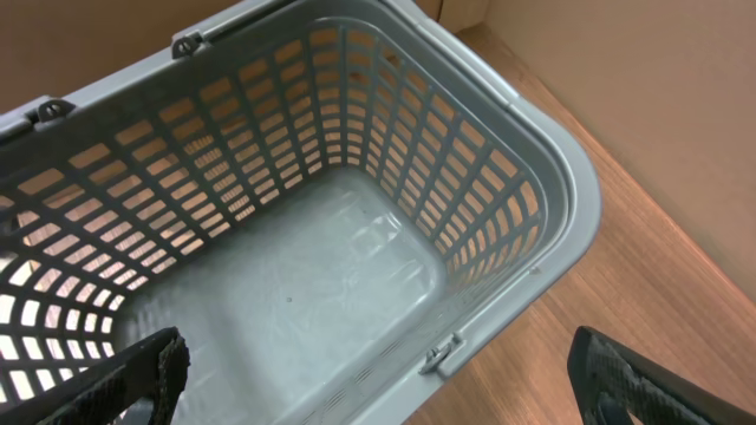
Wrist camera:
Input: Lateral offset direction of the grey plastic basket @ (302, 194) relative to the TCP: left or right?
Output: left
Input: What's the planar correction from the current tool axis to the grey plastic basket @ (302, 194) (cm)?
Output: 10.0 left; 12.8 down
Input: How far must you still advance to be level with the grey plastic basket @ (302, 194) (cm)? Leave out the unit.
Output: 39.6
